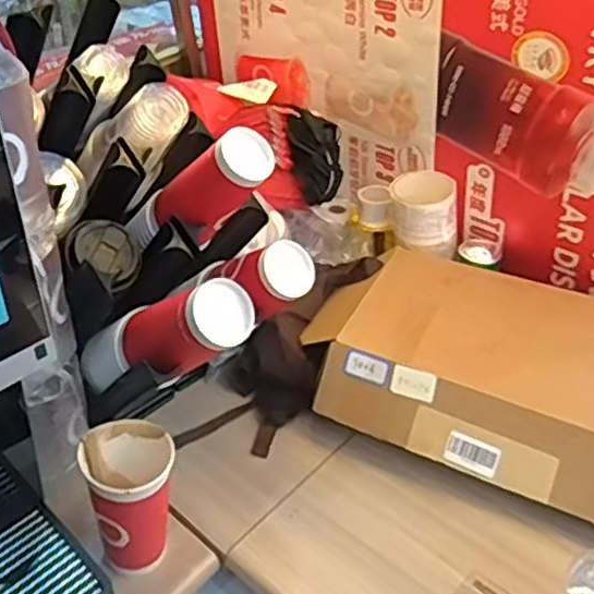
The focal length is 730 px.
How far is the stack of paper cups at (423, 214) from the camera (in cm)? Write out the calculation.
Edge pixels: (426, 170), (426, 251)
True span ≈ 11.3 cm
Span in the image = 251 - 170 = 81 px
Distance from the camera = focal length · true span / span in the image = 730 · 11.3 / 81 = 101.8 cm
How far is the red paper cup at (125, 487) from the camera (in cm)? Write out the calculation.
Edge pixels: (111, 421), (153, 567)
True span ≈ 14.5 cm
Span in the image = √((153 - 111)² + (567 - 421)²) = 152 px
Distance from the camera = focal length · true span / span in the image = 730 · 14.5 / 152 = 69.6 cm
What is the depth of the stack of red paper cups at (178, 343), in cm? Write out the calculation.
Edge pixels: (81, 374), (252, 304)
True span ≈ 19.0 cm
Span in the image = √((252 - 81)² + (374 - 304)²) = 185 px
Distance from the camera = focal length · true span / span in the image = 730 · 19.0 / 185 = 75.0 cm
